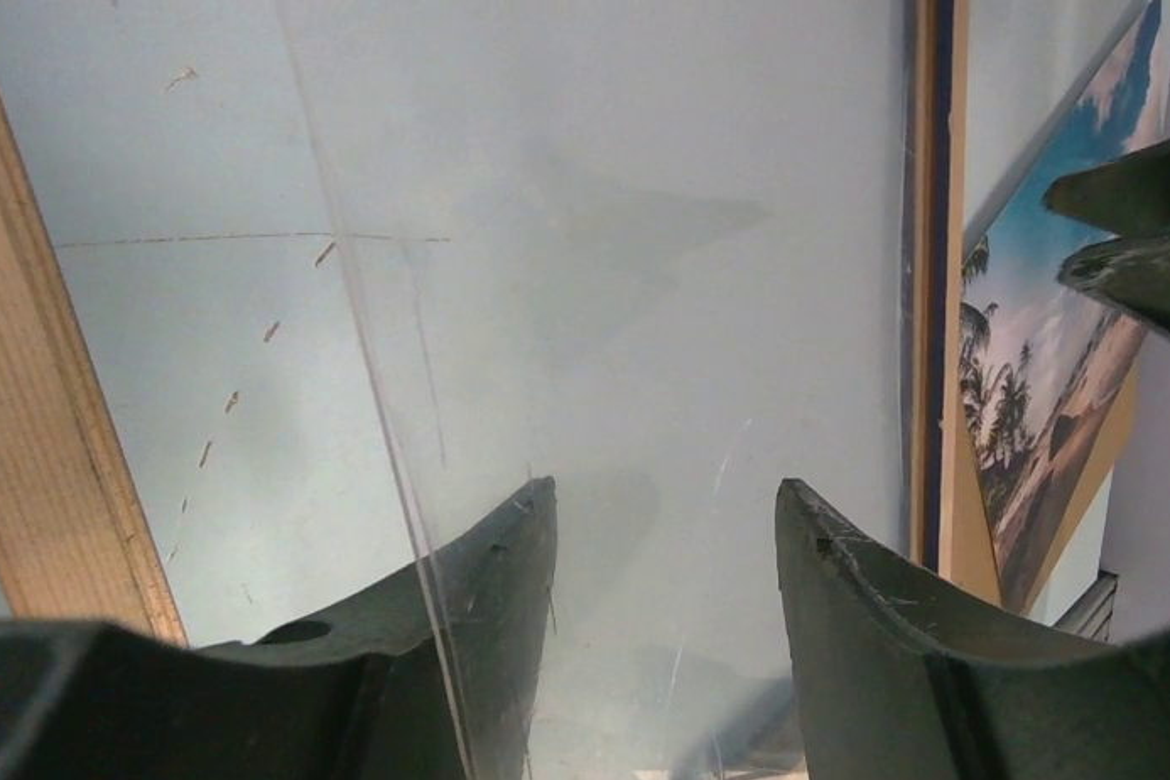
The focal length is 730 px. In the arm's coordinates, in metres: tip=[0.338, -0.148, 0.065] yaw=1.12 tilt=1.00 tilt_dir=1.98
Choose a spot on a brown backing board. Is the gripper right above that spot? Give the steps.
Brown backing board: at (39, 465)
Spot straight below the gripper: (506, 451)
Offset right in the picture: about -0.092 m
Offset up in the picture: about 0.014 m
Picture right, in the arm's axes = (cos(yaw), sin(yaw)) = (cos(1.12), sin(1.12)) = (0.436, 0.900)
Picture up, in the arm's axes = (-sin(yaw), cos(yaw)) = (-0.900, 0.436)
Move = offset right * picture right + offset up * picture up = -0.092 * (0.436, 0.900) + 0.014 * (-0.900, 0.436) = (-0.053, -0.077) m
Goal = tip + move = (0.338, -0.148) + (-0.053, -0.077) = (0.285, -0.225) m
Distance to move = sqrt((-0.053)^2 + (-0.077)^2) = 0.093 m
Lined up (within 0.02 m)? 0.093 >= 0.02, so no
